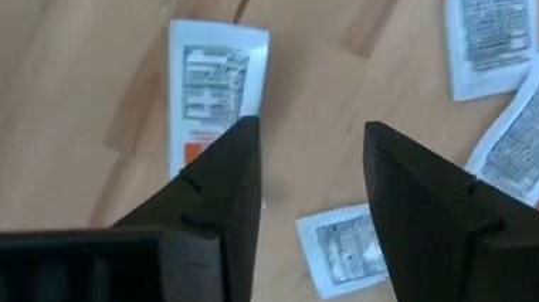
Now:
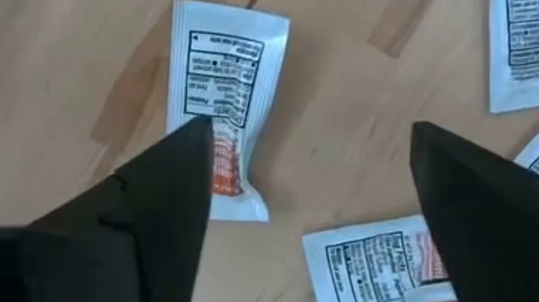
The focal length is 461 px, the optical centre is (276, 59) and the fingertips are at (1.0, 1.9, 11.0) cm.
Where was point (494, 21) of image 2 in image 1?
[451, 21]
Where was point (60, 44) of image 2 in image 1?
[73, 64]
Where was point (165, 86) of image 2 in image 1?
[166, 95]
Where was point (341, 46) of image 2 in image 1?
[318, 50]
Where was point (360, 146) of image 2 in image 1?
[341, 139]
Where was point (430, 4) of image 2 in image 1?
[394, 9]
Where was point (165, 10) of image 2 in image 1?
[163, 27]
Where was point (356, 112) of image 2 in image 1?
[336, 109]
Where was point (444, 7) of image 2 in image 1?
[407, 10]
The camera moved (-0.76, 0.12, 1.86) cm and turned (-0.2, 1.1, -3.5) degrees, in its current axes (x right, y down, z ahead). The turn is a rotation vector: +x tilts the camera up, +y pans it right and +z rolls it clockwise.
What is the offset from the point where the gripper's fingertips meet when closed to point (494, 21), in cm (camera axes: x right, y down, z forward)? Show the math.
Same point in image 1: (451, 21)
Lens distortion: small
Corrected for the turn = (451, 21) rotated by (0.2, -1.1, 3.5) degrees = (443, 30)
Disparity in x = 443 − 494 = -51 px
Pixels from centre = 443 − 276 = 167 px
Depth = (focal length × move right − pixels from centre × move ahead) ÷ disparity = (461 × (-0.76) − 167 × 1.86) ÷ (-51) = (-350.36 − 310.62) ÷ (-51) = -660.98 ÷ (-51) = 13.0 cm
Right of the camera = (x − centre x) × depth ÷ focal length = (494 − 276) × 13.0 ÷ 461 = 6.1 cm
Down from the camera = (y − centre y) × depth ÷ focal length = (21 − 59) × 13.0 ÷ 461 = -1.1 cm
From the fingertips = (right, down, depth) − fingertips = (6.1, -1.1, 13.0) − (1.0, 1.9, 11.0) = (5.1, -3.0, 2.0) cm
Between the fingers? no
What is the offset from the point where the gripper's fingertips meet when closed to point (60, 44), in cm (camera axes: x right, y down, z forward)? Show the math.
Same point in image 1: (73, 64)
Lens distortion: small
Corrected for the turn = (73, 64) rotated by (0.2, -1.1, 3.5) degrees = (62, 50)
Disparity in y = 50 − 44 = 6 px, too small to triangulate
Estimated depth ≈ 12.8 cm
Right of the camera = (x − centre x) × depth ÷ focal length = (60 − 276) × 12.8 ÷ 461 = -6.0 cm
Down from the camera = (y − centre y) × depth ÷ focal length = (44 − 59) × 12.8 ÷ 461 = -0.4 cm
From the fingertips = (right, down, depth) − fingertips = (-6.0, -0.4, 12.8) − (1.0, 1.9, 11.0) = (-7.0, -2.3, 1.8) cm
Between the fingers? no
